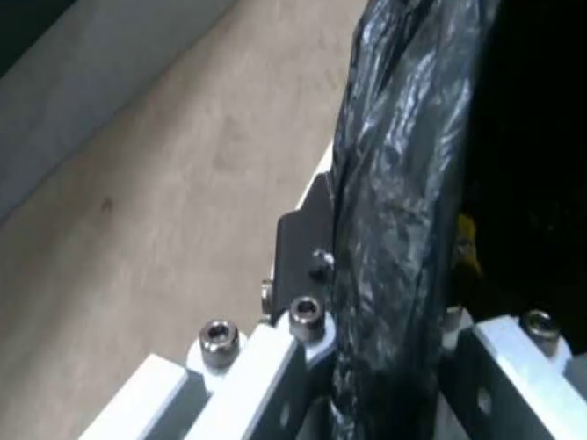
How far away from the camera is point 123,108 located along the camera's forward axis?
708mm

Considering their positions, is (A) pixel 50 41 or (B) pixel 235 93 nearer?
(A) pixel 50 41

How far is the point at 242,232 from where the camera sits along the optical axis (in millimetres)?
548

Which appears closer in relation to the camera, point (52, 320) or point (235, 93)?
point (52, 320)

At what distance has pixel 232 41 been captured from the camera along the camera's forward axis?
75.9 centimetres

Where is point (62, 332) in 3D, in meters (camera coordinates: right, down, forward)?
(-0.280, 0.102, 0.515)

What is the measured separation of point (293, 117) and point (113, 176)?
0.908 ft

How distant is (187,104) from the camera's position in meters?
0.692

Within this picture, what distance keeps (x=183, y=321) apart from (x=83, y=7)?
1.201 ft

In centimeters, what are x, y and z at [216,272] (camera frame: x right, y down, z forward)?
(-9.3, 4.8, 52.3)

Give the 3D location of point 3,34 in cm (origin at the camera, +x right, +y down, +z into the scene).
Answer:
(-33.9, -16.2, 48.8)

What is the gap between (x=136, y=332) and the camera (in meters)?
0.500

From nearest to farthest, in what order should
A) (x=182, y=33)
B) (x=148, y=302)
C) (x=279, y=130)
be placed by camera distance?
(x=148, y=302) → (x=279, y=130) → (x=182, y=33)

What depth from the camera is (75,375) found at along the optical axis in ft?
1.591

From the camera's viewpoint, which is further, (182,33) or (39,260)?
(182,33)

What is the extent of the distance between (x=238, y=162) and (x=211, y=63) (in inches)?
7.92

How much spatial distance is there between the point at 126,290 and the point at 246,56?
0.362 metres

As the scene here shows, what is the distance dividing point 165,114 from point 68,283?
0.814 feet

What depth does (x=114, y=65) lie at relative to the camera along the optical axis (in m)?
0.668

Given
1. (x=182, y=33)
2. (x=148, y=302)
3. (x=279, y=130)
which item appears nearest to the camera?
(x=148, y=302)

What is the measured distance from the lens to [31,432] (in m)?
0.460

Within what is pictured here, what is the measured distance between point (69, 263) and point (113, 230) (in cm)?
6.4

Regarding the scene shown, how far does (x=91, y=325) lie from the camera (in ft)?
1.686
